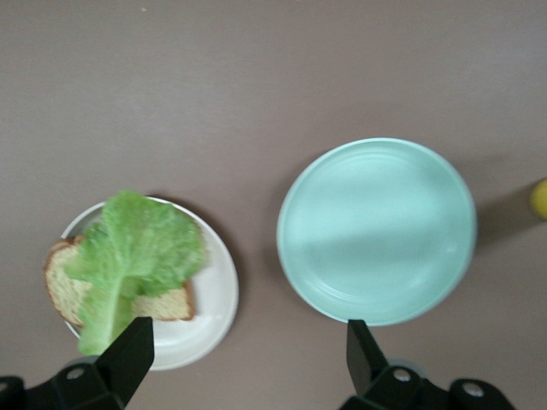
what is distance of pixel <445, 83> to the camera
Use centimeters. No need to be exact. The depth is 33cm.
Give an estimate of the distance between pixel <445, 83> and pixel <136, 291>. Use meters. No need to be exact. I get 0.38m.
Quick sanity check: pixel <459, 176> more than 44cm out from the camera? no
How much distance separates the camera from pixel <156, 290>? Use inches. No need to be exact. Close to 14in.
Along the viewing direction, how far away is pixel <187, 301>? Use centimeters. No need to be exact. I'd say 36cm.
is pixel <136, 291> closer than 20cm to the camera no
